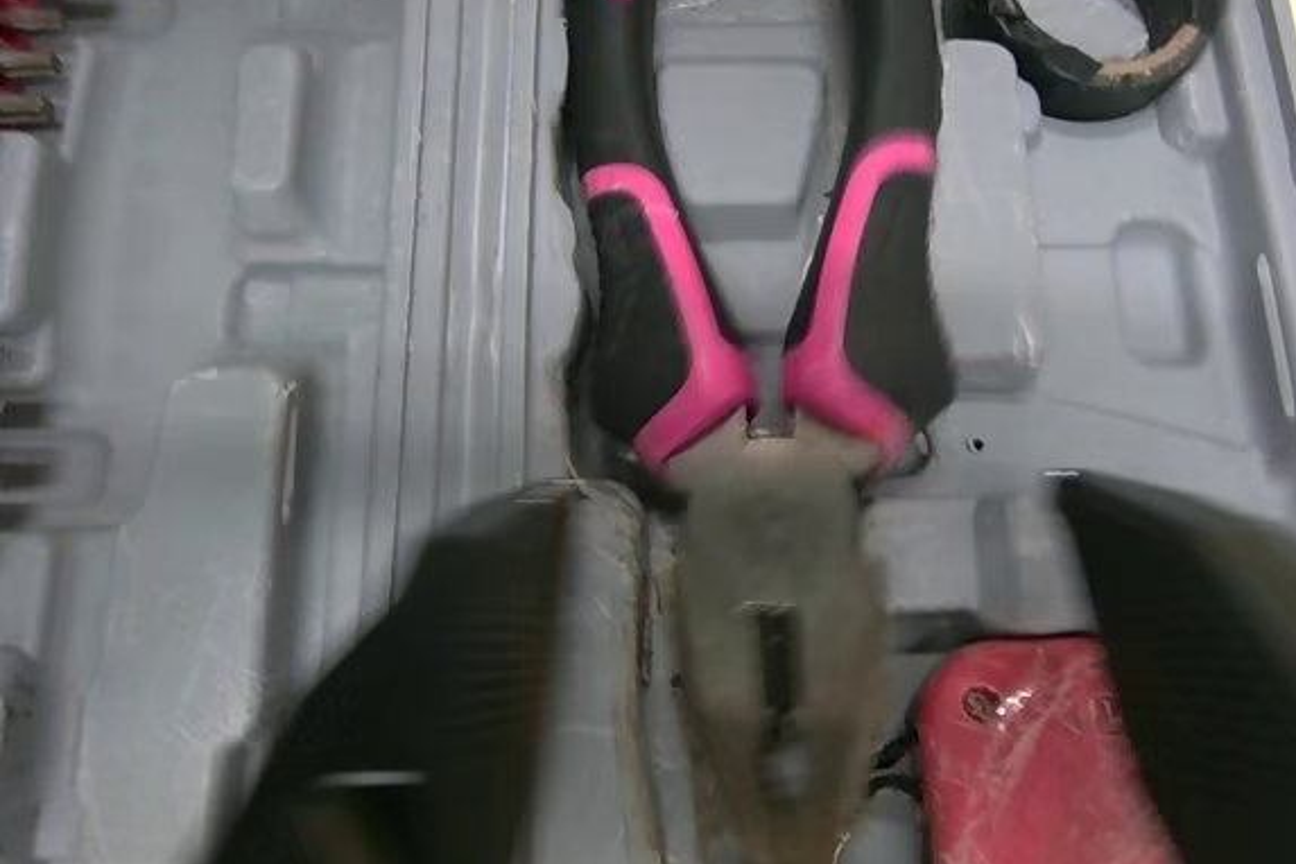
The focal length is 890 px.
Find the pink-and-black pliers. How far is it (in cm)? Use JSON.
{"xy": [781, 607], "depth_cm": 10.2}
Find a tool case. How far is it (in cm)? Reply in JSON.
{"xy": [295, 256], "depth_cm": 12.9}
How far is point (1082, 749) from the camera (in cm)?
11.3
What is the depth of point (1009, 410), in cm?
13.2
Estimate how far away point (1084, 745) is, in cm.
11.3
